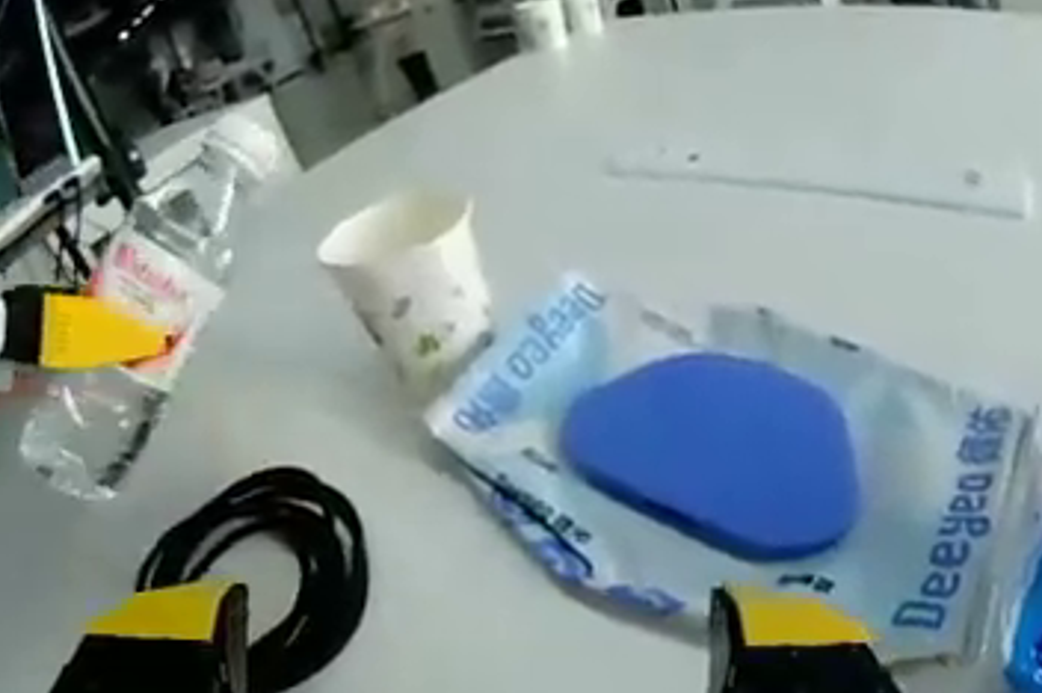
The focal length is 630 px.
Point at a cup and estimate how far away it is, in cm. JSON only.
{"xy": [404, 262], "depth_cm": 23.7}
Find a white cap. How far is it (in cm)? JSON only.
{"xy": [241, 131], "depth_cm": 23.9}
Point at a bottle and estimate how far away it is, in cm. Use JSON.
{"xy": [167, 256], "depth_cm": 21.9}
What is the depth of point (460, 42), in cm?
402.7
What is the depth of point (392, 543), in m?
0.224
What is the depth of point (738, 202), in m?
0.345
